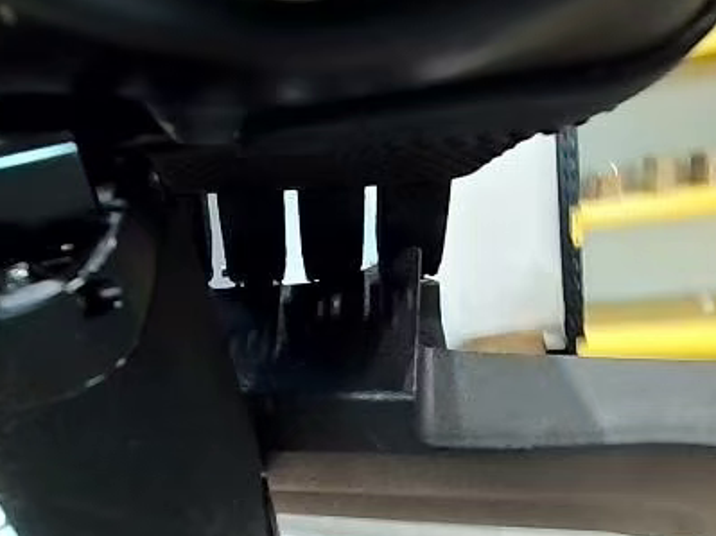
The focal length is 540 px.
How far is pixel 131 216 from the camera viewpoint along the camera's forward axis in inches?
2.22

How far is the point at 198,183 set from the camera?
78 mm

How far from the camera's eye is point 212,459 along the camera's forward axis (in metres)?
0.064

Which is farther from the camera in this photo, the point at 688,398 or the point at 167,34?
the point at 688,398

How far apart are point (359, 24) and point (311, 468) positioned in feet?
0.214

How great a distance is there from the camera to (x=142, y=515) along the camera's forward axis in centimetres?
5.9

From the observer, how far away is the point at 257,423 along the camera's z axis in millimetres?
84

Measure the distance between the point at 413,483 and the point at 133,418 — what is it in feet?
0.159

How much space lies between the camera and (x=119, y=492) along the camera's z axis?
0.057 m

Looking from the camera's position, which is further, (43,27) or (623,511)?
(623,511)

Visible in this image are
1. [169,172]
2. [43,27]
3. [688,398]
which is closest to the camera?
[43,27]

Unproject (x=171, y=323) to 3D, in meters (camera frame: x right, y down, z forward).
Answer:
(-0.021, 0.006, 0.059)

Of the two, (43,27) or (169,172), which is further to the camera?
(169,172)

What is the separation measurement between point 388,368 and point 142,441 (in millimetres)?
47

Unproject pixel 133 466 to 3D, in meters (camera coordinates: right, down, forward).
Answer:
(-0.026, 0.023, 0.057)

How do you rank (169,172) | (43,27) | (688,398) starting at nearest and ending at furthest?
(43,27), (169,172), (688,398)

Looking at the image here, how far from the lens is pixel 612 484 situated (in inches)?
3.52

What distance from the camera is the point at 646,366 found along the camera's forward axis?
101mm

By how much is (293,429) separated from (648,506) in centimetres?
5.8

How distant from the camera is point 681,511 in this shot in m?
0.092

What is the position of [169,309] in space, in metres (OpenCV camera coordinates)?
(-0.022, 0.005, 0.059)

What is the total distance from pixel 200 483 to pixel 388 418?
34 mm

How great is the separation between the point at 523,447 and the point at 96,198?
0.070 meters
